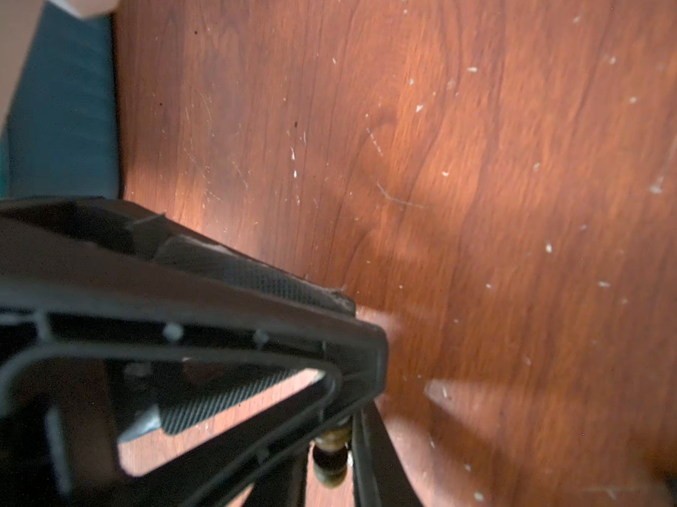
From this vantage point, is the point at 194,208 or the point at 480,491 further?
the point at 194,208

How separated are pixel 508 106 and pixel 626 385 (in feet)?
0.232

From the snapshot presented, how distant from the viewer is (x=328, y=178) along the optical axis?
0.111 meters

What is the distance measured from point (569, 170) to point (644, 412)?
0.055 meters

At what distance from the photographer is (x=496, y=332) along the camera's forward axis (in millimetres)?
82

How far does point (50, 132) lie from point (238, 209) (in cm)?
14.1

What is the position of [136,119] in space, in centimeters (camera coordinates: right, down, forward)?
(-13.9, -8.6, 19.3)

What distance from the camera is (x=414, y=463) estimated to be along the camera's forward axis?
0.320 ft

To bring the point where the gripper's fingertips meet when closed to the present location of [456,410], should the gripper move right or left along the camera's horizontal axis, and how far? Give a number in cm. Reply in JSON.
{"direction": "right", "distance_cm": 3.7}

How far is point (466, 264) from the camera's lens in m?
0.086

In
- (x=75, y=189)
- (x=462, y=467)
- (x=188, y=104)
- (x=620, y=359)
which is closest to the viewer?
(x=620, y=359)

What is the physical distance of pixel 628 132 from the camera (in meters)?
0.066

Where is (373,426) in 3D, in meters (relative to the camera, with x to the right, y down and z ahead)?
(0.009, 0.040, 0.072)

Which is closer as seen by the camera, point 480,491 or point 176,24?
point 480,491

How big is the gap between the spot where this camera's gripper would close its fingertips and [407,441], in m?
0.027

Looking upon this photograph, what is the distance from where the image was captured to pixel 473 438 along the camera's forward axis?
0.285 feet

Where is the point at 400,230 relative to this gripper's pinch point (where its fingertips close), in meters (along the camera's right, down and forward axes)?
(0.022, -0.057, 0.001)

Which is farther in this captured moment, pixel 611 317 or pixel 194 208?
pixel 194 208

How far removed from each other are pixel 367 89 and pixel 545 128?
0.056 m

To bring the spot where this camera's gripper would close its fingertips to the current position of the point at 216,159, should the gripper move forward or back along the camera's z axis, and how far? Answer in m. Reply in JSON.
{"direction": "forward", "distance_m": 0.053}

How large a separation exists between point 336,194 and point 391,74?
42 millimetres

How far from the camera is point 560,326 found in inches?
2.93

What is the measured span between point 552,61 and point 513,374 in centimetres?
7.8

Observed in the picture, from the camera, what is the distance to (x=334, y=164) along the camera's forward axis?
110 millimetres

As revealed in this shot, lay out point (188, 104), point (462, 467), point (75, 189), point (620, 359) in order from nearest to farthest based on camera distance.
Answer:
point (620, 359) → point (462, 467) → point (188, 104) → point (75, 189)

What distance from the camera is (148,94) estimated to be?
18.3 cm

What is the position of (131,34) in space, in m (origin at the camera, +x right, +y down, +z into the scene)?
(-0.142, -0.141, 0.191)
